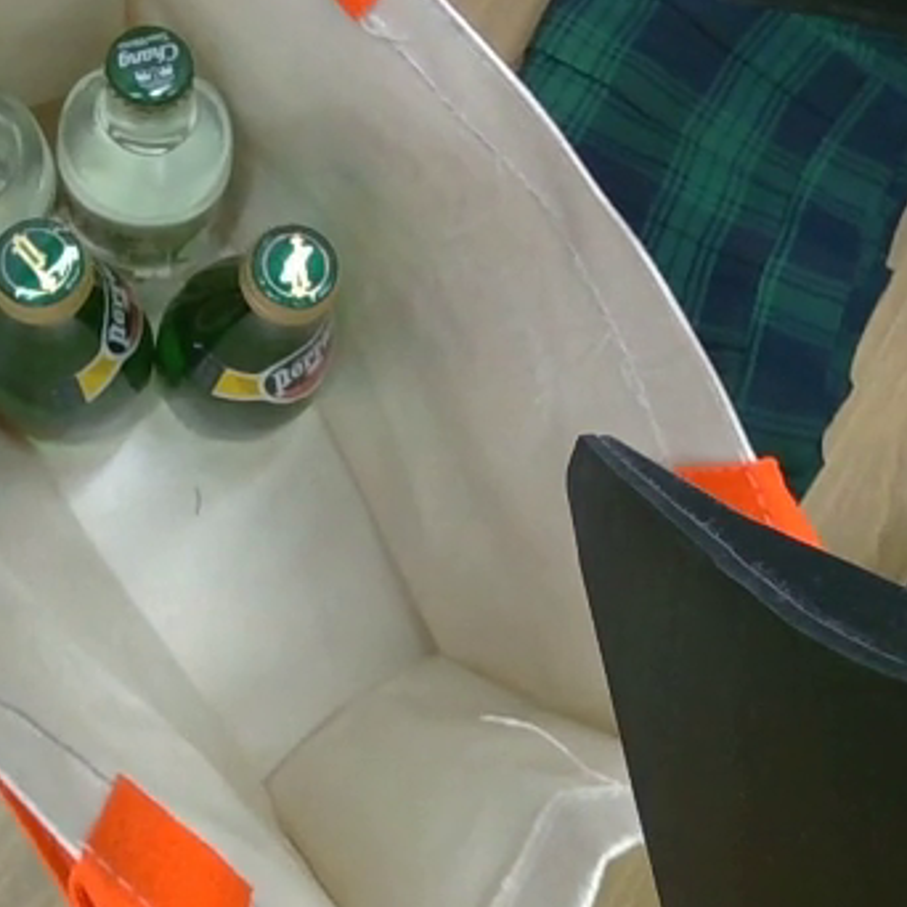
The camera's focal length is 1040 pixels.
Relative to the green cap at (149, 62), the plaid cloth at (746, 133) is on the right in the image.
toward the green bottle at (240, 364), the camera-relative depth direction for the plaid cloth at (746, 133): closer
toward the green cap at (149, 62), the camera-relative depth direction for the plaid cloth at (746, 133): closer
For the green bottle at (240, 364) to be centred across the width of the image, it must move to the right.
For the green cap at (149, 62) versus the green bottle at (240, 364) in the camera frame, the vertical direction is up.
